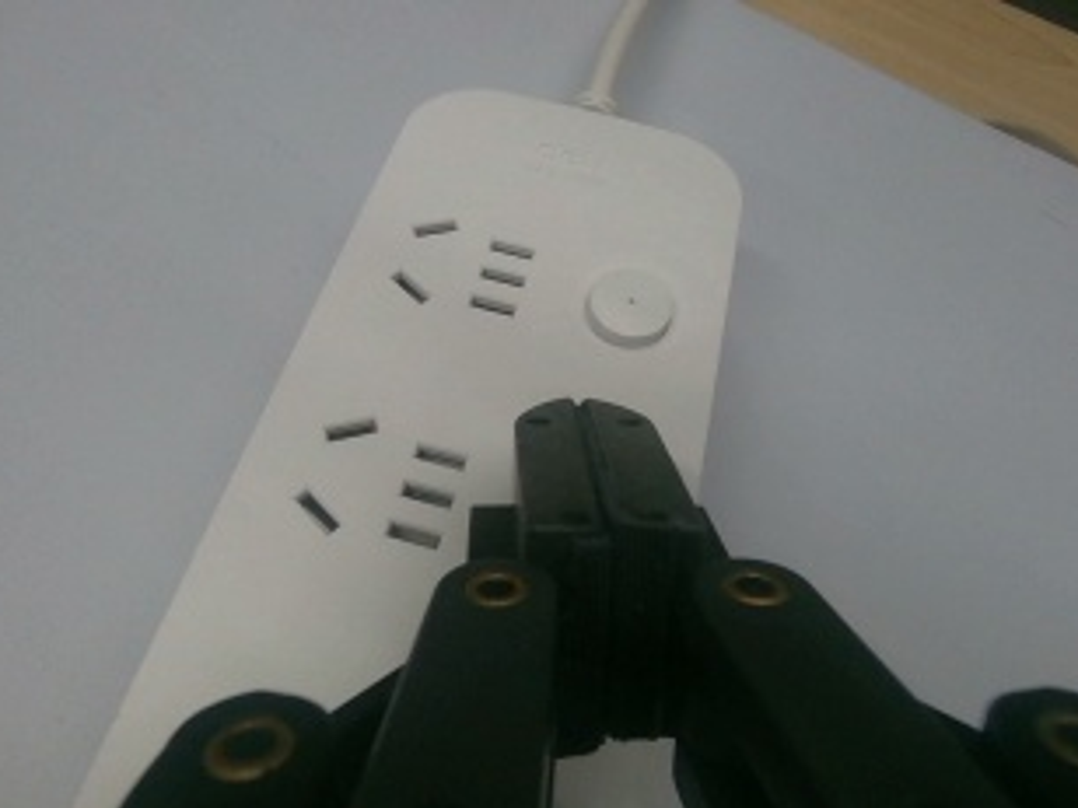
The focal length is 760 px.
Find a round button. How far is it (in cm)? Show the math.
Location: (631, 306)
Edge pixels: (586, 309), (673, 309)
Size in pixels = 673 - 586 = 87 px
Physical size ~ 1.5 cm
Distance = focal length * physical size / size in pixels = 760 * 1.5 / 87 = 13.1 cm
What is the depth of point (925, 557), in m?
0.145
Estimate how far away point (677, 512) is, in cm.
7.5
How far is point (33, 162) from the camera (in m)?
0.178
